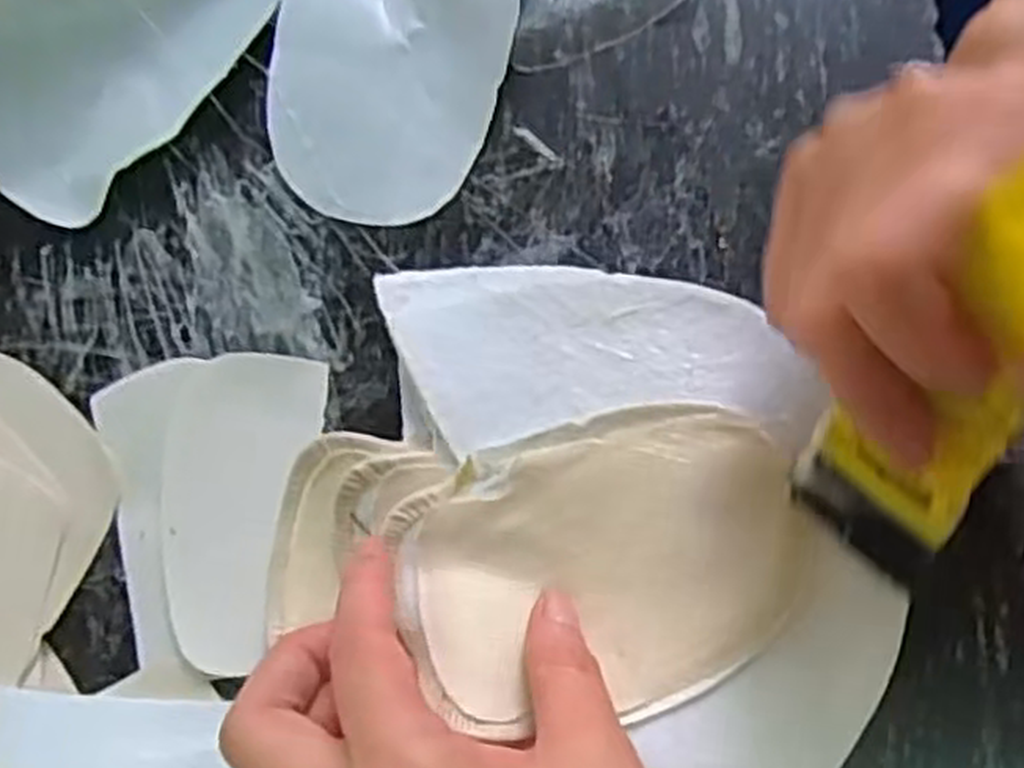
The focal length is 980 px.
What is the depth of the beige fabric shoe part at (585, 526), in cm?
26.6
